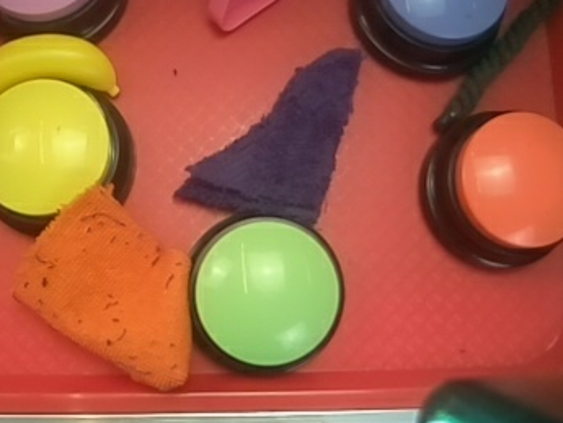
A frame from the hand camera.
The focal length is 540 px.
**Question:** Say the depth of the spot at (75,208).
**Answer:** 9.9 in

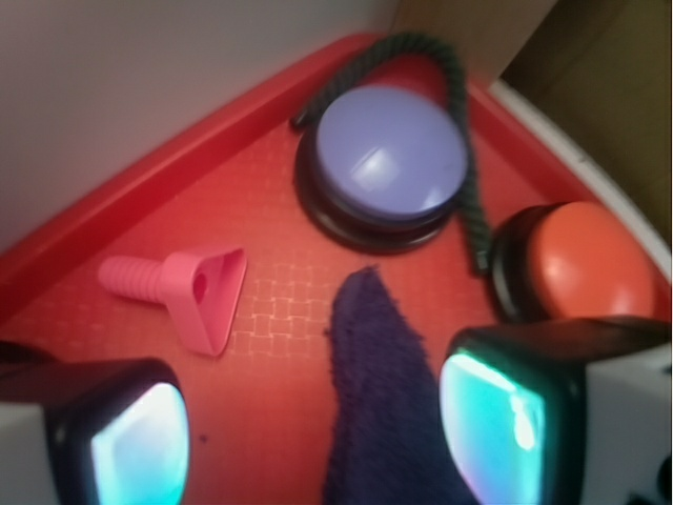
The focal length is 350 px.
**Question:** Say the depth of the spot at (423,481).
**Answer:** 5.2 in

